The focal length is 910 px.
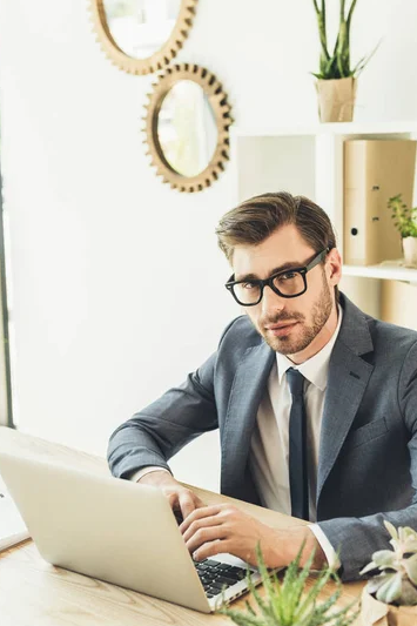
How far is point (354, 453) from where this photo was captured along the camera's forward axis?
1822 mm

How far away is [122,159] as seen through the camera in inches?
145

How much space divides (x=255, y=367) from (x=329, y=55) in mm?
1162

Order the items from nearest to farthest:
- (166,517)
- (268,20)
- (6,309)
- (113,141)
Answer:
(166,517)
(268,20)
(113,141)
(6,309)

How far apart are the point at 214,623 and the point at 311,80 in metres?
2.07

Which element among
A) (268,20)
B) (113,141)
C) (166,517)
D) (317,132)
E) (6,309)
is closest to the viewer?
(166,517)

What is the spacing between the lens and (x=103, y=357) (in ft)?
13.0

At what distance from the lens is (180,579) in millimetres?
1410

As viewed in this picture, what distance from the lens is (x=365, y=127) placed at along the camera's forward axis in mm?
2470

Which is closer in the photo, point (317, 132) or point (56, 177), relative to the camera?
point (317, 132)

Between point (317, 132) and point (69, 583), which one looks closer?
point (69, 583)

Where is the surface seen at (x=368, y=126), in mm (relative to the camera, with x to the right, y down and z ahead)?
(433, -506, 2466)

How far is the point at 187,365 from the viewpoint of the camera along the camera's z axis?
11.8ft

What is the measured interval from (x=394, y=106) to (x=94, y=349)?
1780 mm

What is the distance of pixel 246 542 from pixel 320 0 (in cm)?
203

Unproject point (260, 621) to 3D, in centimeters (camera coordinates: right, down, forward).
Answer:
(6, 35, 104)

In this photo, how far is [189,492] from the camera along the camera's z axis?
1723mm

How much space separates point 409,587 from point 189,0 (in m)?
2.56

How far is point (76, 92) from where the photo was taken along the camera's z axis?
3792 mm

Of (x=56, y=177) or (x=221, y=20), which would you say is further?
(x=56, y=177)

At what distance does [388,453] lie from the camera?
1.80 m

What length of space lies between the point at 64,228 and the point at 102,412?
823 mm

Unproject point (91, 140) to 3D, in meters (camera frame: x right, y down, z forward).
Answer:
(-0.49, -0.71, 3.78)
